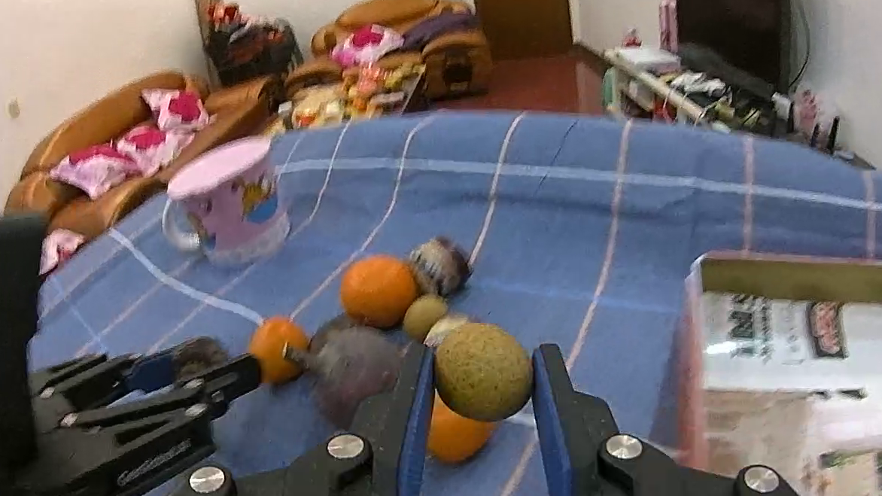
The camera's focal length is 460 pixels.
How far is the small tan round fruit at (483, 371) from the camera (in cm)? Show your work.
Actual size ≈ 2.5 cm
Edge pixels: (483, 323), (483, 422)
Size in the image = 422 - 323 = 99 px
Depth = focal length · actual size / size in the image = 460 · 2.5 / 99 = 11.6 cm
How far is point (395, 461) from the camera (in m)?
0.075
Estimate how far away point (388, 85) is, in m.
2.056
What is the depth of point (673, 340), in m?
0.232
